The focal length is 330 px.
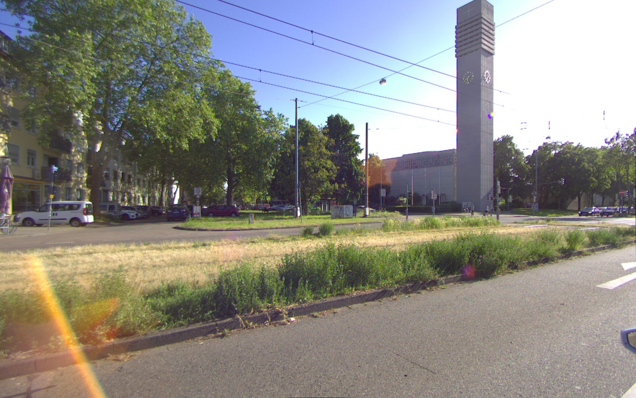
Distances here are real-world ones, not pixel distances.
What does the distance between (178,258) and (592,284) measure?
857 cm

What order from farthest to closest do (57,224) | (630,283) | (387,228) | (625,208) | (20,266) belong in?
(625,208), (57,224), (387,228), (20,266), (630,283)

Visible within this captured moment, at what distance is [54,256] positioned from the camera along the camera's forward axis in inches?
327

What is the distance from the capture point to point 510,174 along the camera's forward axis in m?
75.7

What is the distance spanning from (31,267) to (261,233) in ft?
29.2

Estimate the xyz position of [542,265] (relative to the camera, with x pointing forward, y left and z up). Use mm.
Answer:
(7653, -5206, -1436)

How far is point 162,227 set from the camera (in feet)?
66.2

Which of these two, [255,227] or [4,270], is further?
[255,227]

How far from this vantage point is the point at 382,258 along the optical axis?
242 inches

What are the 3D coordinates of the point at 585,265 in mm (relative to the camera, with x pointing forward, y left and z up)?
(7851, -6389, -1488)

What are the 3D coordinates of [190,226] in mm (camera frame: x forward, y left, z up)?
(20241, 8035, -1484)

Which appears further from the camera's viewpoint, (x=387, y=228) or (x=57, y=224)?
(x=57, y=224)

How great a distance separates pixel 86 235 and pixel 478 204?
63.0 m

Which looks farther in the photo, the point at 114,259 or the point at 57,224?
the point at 57,224

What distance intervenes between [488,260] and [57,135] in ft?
127

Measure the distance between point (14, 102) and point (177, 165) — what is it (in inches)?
934

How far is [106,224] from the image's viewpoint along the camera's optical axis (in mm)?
24381

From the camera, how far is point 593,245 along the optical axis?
10661 millimetres

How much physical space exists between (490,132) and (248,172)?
160 ft

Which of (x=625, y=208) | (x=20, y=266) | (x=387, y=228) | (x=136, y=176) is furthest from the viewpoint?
(x=136, y=176)

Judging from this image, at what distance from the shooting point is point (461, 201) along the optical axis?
196 feet

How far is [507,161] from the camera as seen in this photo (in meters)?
73.6

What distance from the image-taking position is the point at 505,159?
243 feet
